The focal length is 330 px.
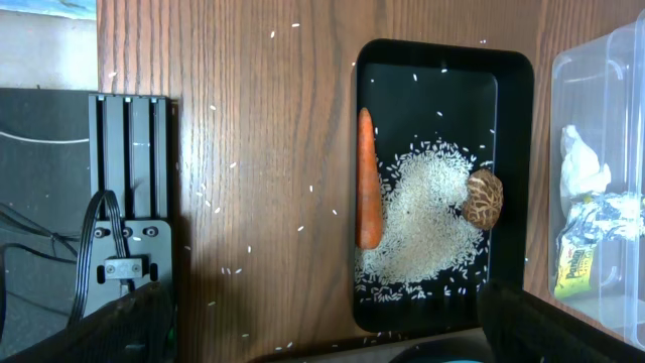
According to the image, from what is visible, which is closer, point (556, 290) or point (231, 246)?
point (231, 246)

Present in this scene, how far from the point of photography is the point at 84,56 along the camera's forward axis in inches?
11.43

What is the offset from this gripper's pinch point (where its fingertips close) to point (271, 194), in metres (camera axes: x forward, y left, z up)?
(0.222, 0.051, 0.023)

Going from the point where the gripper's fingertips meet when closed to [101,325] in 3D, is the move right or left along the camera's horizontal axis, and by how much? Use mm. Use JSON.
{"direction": "left", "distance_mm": 46}

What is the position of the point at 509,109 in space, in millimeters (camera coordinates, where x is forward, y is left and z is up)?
(346, -196, 78)

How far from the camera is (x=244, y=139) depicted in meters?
0.307

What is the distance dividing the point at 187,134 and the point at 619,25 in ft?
1.674

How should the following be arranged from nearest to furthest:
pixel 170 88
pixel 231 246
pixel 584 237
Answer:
pixel 170 88, pixel 231 246, pixel 584 237

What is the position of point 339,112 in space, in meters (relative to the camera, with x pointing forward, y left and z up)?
(0.324, -0.014, 0.069)

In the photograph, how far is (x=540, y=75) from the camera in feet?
1.220

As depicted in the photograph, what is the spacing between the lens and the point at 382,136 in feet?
1.088

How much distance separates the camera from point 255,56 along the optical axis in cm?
30.3

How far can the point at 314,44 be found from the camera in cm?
31.4

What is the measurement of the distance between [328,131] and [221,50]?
0.402ft

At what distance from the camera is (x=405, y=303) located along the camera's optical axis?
35.4cm

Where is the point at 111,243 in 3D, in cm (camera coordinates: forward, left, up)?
(26.4, 17.4, -5.0)

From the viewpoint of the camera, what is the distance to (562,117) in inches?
14.65

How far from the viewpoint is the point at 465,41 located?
1.141 ft

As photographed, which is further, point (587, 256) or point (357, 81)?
point (587, 256)

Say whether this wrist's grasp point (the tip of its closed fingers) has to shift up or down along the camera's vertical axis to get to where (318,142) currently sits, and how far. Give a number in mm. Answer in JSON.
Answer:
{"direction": "up", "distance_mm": 73}

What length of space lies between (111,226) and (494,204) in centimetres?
35.5

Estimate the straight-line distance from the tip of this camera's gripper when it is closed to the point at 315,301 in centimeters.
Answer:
25.5

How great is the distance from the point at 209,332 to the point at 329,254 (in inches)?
5.43

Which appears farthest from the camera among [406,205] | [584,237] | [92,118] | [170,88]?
[584,237]

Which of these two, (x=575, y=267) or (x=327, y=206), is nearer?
(x=327, y=206)

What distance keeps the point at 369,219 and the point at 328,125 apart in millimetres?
100

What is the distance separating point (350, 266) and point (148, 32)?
0.287 meters
